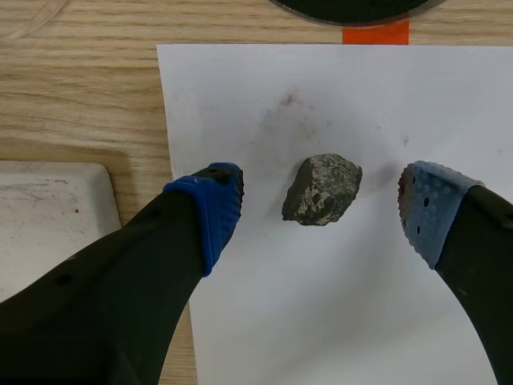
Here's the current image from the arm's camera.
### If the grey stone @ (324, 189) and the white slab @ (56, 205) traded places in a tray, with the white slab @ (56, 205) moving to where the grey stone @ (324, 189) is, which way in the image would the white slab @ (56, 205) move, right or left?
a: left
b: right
b: right

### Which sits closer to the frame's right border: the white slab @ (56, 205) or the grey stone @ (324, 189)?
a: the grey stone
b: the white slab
a: the grey stone

